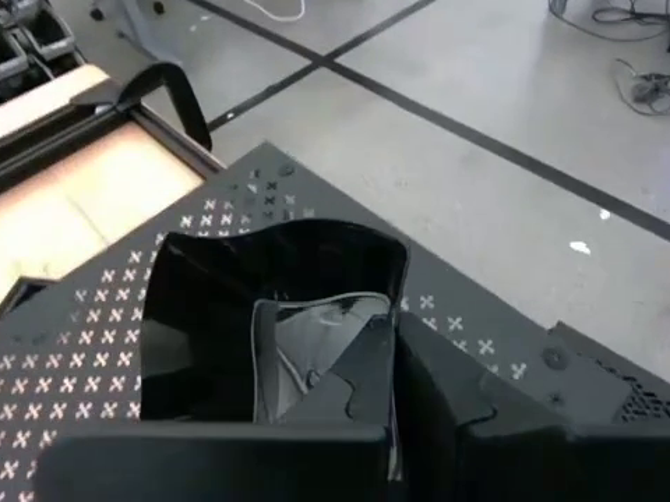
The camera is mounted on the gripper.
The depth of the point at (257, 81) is 7.2 feet.
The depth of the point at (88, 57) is 7.9 feet.
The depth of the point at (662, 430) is 0.1 feet.
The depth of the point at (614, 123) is 6.1 feet.
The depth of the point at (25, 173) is 1.7 feet.
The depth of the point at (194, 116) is 2.1 feet.
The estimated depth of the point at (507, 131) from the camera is 6.1 feet.
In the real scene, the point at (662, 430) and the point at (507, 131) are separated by 6.6 feet, point to point.
